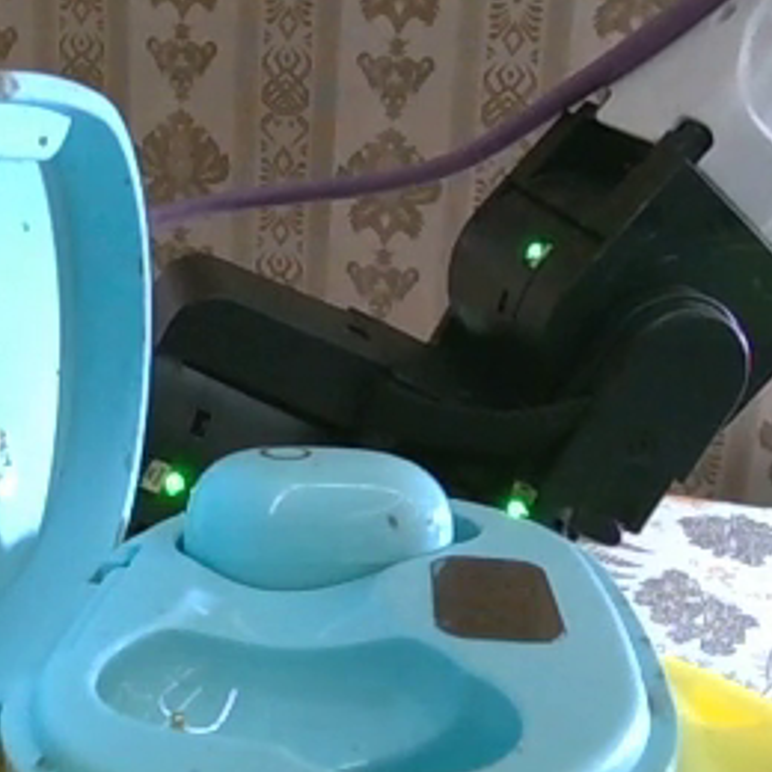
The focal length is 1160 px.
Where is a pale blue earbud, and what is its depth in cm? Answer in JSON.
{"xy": [277, 515], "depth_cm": 8.6}
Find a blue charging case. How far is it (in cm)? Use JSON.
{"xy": [337, 734], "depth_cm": 6.7}
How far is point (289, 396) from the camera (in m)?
0.260
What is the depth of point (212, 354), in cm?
25.4
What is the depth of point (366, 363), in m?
0.262
